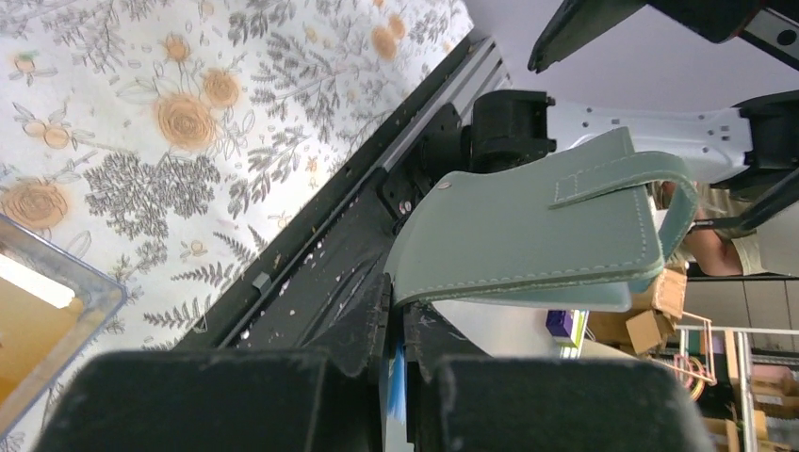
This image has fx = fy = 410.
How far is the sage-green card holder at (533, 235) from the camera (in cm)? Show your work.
Physical size ≈ 9.1 cm
Edge pixels: (393, 280), (696, 199)
Apparent size = √((696 − 393)² + (280 − 199)²) = 314 px
Depth = focal length × physical size / apparent size = 410 × 9.1 / 314 = 11.9 cm
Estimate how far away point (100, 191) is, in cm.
25.0
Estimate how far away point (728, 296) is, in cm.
370.9
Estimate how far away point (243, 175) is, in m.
0.322
